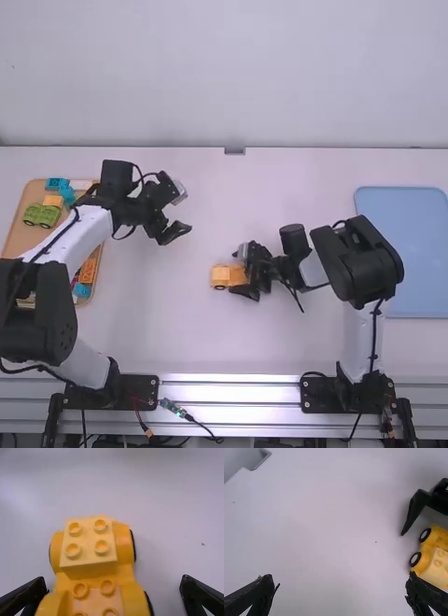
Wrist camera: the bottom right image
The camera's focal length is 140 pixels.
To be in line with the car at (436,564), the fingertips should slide 13.7 centimeters to the right.
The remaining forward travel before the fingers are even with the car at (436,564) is 8.2 centimeters.
